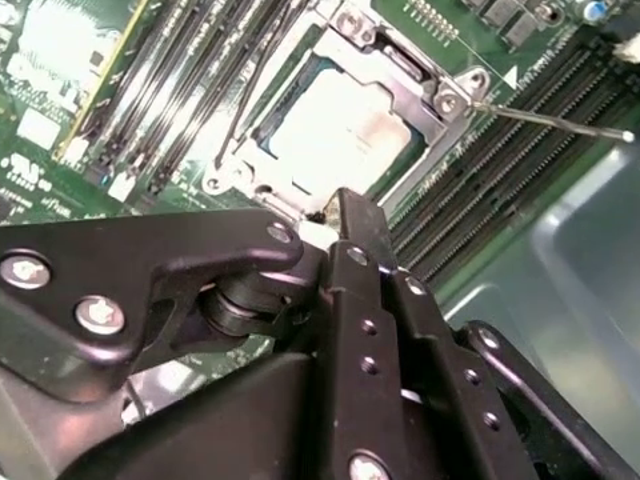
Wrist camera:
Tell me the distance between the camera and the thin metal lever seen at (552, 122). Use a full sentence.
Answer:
From the viewpoint of this photo, the thin metal lever seen at (552, 122) is 6.3 inches away.
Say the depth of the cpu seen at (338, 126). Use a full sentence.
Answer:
The range from the camera to the cpu seen at (338, 126) is 7.8 inches.
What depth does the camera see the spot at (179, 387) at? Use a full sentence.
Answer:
The spot at (179, 387) appears at a camera distance of 11.6 inches.
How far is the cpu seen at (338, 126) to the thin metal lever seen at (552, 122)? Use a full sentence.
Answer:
A straight line from the cpu seen at (338, 126) to the thin metal lever seen at (552, 122) would be 3.0 inches long.
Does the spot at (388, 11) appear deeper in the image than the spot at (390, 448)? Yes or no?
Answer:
Yes.
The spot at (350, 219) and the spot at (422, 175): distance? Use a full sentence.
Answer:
The distance from the spot at (350, 219) to the spot at (422, 175) is 3.1 inches.
